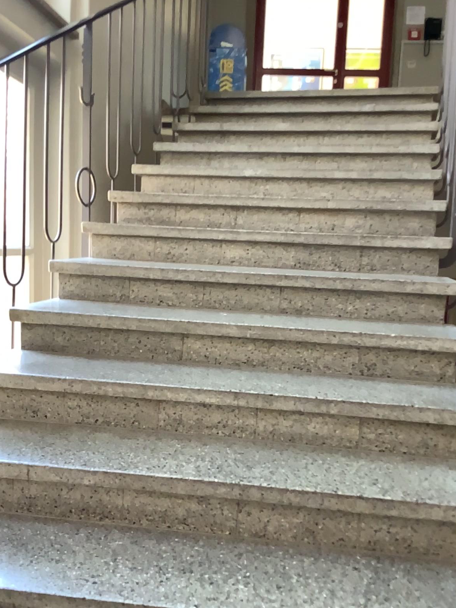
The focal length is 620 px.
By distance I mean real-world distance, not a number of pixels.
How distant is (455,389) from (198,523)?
909mm

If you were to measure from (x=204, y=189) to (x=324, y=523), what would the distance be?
2.08 metres

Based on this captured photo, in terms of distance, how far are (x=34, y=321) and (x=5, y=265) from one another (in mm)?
745

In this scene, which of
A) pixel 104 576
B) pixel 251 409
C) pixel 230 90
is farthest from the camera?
pixel 230 90

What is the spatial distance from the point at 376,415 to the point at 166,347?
0.79 meters

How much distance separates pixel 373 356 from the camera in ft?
6.84

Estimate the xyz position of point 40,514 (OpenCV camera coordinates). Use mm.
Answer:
(-505, 567, 1661)

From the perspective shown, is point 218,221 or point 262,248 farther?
point 218,221

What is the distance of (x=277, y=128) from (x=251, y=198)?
3.10 ft

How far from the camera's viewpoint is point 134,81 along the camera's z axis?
11.5ft

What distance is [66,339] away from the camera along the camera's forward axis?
88.6 inches

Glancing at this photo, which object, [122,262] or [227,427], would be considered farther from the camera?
[122,262]

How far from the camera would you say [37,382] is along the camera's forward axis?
6.47 feet

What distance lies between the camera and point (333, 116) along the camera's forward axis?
154 inches

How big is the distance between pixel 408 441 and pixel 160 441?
73cm

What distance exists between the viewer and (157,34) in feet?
12.2

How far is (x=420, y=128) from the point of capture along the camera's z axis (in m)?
3.55

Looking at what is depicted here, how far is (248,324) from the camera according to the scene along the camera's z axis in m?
2.20

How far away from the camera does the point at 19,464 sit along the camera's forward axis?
1658 mm

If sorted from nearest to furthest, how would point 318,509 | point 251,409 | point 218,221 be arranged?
point 318,509 → point 251,409 → point 218,221

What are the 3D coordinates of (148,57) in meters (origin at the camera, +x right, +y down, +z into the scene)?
(-0.46, -1.43, 3.66)

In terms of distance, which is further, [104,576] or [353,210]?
[353,210]

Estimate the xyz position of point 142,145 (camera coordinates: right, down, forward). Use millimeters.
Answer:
(-529, -980, 3880)
